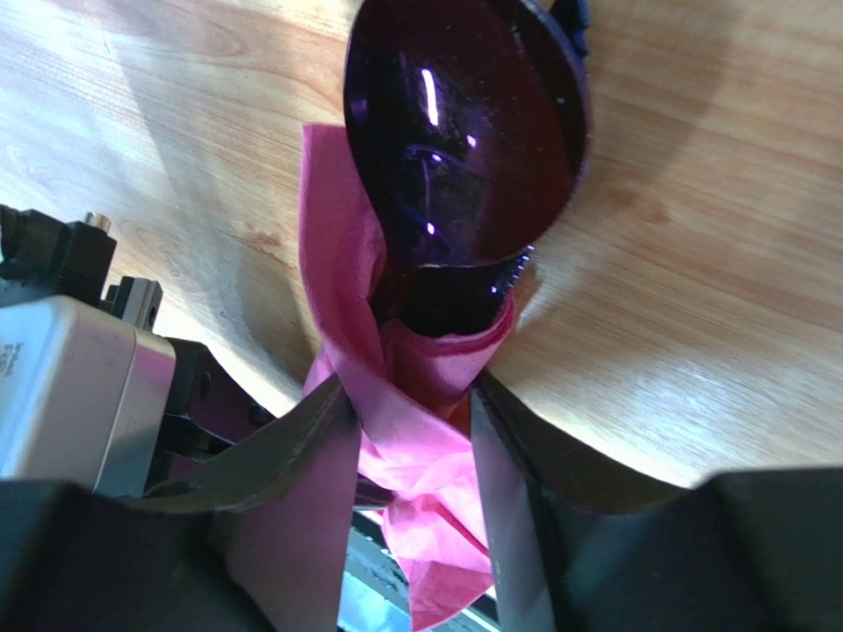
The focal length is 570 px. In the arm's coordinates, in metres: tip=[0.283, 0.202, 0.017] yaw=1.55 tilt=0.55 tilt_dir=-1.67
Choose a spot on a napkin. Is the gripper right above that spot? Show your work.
Napkin: pixel (405, 371)
Spot straight below the gripper: (420, 379)
Error right in the image ≈ 0.003 m
Error up in the image ≈ 0.018 m
Image right, in the arm's axes = (cos(yaw), sin(yaw)) = (cos(1.55), sin(1.55)) = (0.021, 1.000)
Image up, in the arm's axes = (-sin(yaw), cos(yaw)) = (-1.000, 0.021)
Move = error right × image right + error up × image up = 0.003 × (0.021, 1.000) + 0.018 × (-1.000, 0.021) = (-0.018, 0.003) m
Target = tip + move = (0.283, 0.202) + (-0.018, 0.003) = (0.265, 0.205) m
Length of the move = √((-0.018)² + 0.003²) = 0.018 m
Lined up (within 0.02 m)? 0.018 < 0.02, so yes
